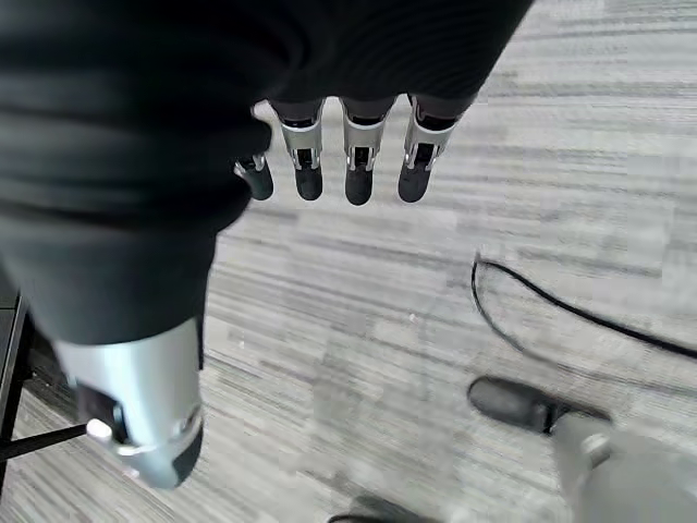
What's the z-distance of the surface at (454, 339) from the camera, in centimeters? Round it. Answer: 55 cm
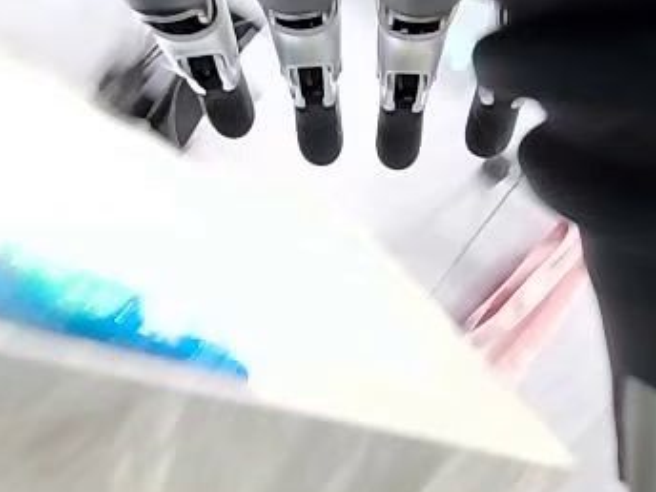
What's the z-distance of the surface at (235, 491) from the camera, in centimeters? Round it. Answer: 45 cm
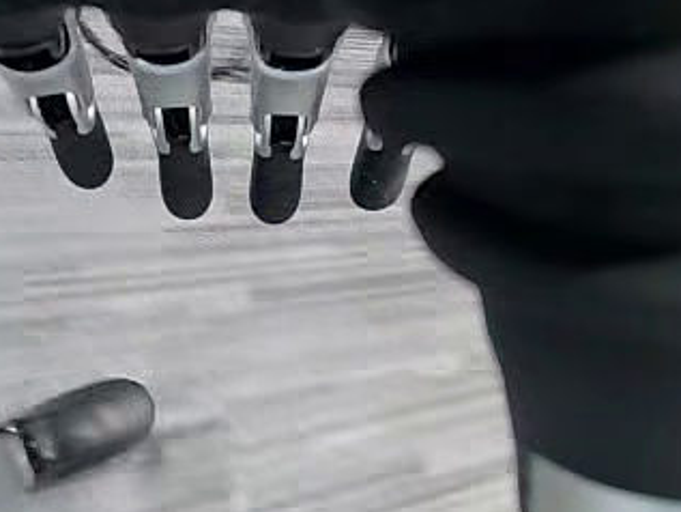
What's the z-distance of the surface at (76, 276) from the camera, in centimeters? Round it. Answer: 60 cm
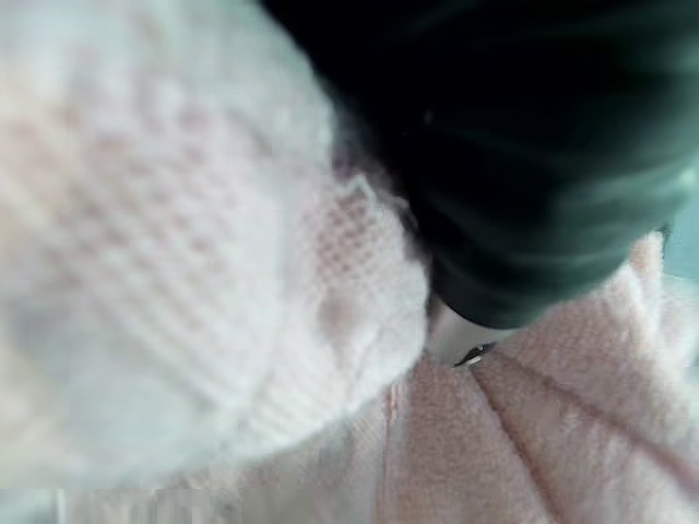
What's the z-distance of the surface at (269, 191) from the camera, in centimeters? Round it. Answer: 7 cm
